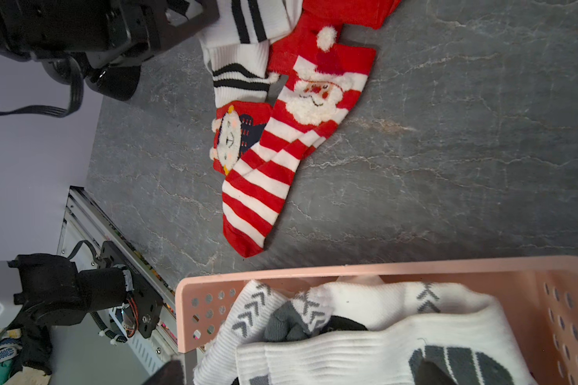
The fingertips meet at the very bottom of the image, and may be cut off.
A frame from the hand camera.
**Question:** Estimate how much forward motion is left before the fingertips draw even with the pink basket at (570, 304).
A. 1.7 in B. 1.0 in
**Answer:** A.

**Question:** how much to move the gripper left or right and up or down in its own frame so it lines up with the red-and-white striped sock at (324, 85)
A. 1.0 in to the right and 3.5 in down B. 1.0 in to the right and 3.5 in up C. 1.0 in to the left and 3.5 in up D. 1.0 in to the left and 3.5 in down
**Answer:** B.

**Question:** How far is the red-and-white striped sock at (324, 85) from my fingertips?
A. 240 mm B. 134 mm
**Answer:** A.

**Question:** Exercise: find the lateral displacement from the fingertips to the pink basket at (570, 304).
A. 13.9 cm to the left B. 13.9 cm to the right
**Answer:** B.

